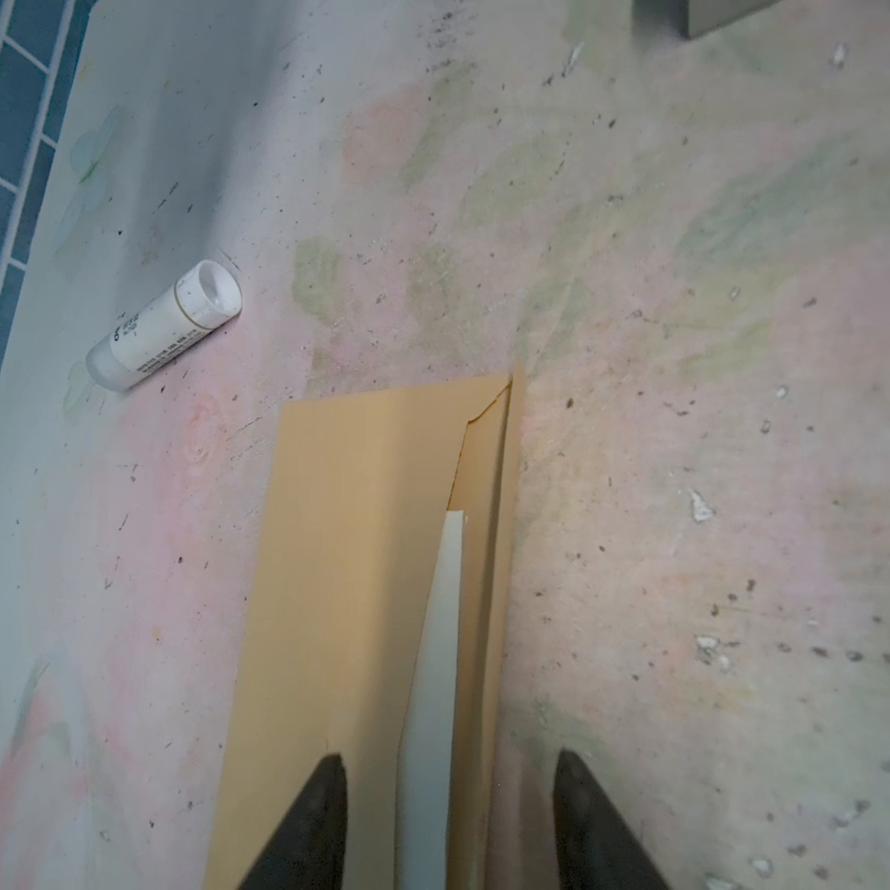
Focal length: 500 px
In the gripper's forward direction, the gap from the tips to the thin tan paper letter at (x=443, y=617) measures 2.4 in.
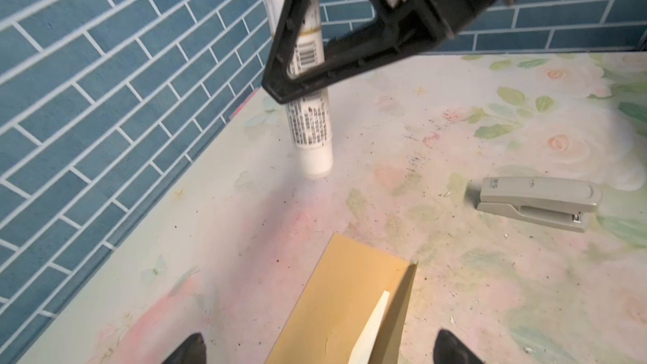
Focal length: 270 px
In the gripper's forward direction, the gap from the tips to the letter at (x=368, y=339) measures 4.9 in.
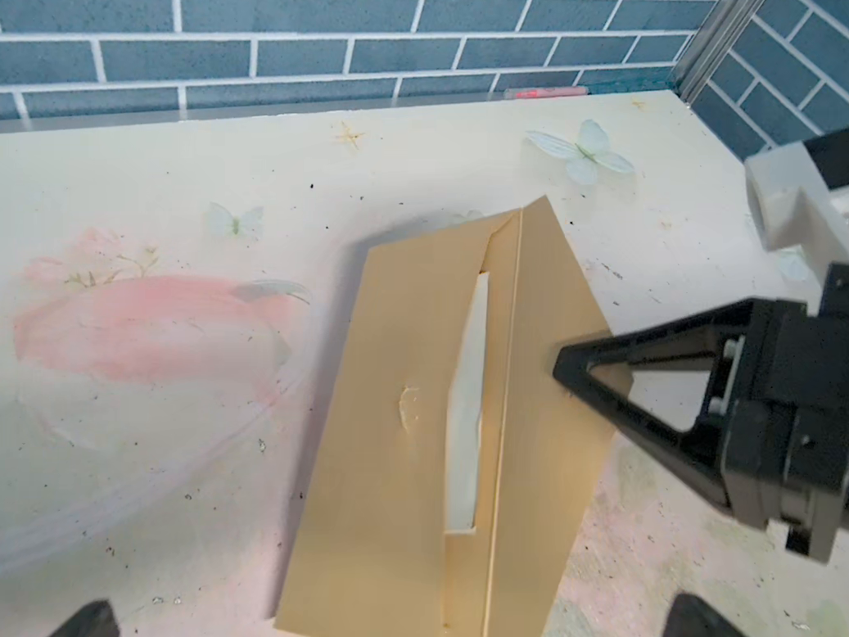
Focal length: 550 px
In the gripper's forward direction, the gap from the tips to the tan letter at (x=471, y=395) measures 6.8 in.
